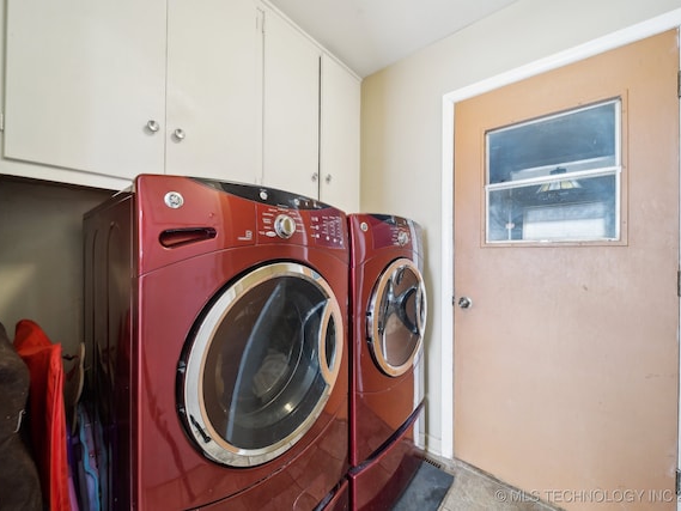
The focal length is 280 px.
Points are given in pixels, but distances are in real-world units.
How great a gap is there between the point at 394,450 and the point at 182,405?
1028mm

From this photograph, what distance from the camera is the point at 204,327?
610mm

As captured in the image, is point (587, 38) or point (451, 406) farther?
point (451, 406)

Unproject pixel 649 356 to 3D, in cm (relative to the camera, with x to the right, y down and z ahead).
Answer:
(121, 40, 116)

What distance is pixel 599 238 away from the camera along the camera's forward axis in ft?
4.10

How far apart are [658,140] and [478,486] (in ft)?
5.67

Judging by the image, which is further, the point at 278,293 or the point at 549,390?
the point at 549,390

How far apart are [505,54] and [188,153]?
5.30 feet

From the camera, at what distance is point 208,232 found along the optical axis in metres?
0.63

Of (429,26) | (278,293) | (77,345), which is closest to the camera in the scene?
(278,293)

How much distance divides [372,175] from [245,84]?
98 cm

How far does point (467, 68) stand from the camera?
1.58 meters

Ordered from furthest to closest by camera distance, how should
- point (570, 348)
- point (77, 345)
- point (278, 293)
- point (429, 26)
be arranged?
point (429, 26)
point (570, 348)
point (77, 345)
point (278, 293)

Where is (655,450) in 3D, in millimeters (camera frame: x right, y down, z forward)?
(1224, 763, 1143)

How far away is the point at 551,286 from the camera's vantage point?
1.35 metres

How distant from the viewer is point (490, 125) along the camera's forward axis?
1514 mm

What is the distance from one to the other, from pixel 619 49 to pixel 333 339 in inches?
65.2

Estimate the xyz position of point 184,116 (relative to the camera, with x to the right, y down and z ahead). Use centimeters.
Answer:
(-60, -53, 105)

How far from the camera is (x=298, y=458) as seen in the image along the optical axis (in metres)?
0.82

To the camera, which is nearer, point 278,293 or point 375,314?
point 278,293

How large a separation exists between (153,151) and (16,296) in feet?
2.38

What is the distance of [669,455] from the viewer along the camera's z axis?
1118 millimetres

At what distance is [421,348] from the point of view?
151 cm
